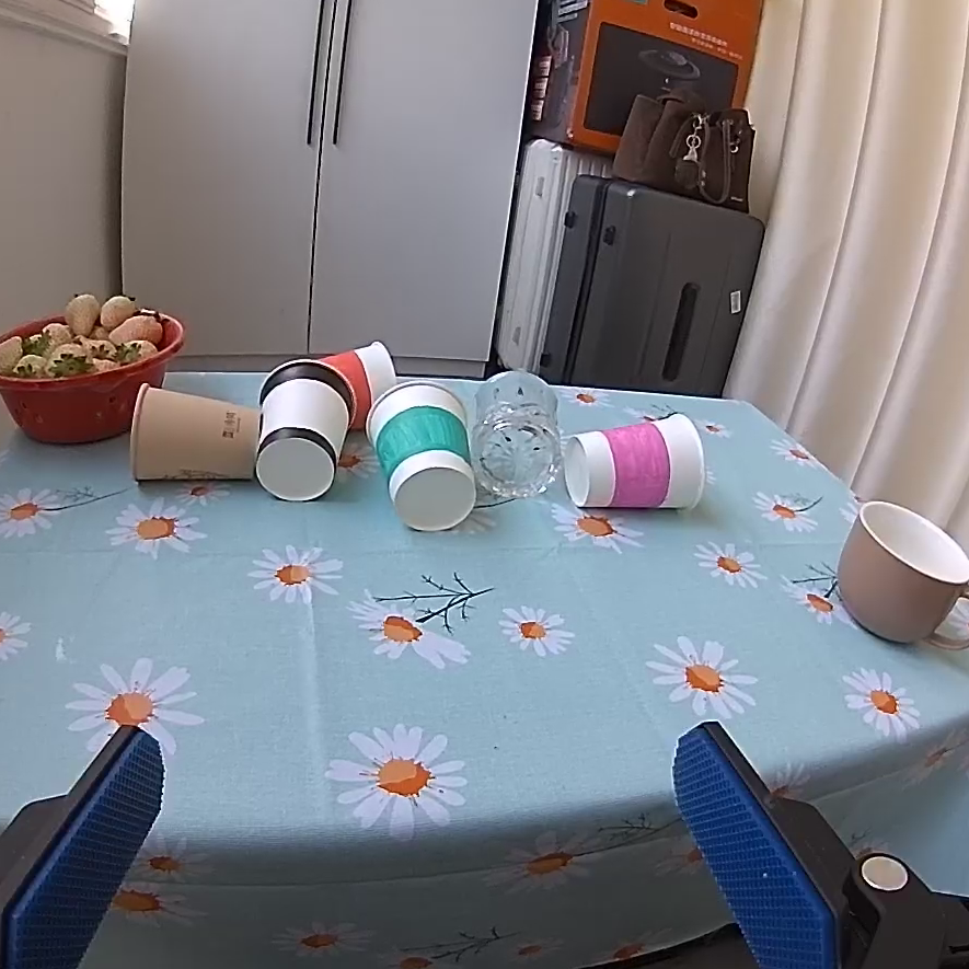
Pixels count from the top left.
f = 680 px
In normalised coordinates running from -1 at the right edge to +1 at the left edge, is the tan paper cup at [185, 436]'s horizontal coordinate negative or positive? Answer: Positive.
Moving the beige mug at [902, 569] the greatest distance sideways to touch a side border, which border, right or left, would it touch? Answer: Left.
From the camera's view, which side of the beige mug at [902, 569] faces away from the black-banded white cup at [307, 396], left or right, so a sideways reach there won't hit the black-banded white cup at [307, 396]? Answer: Right.
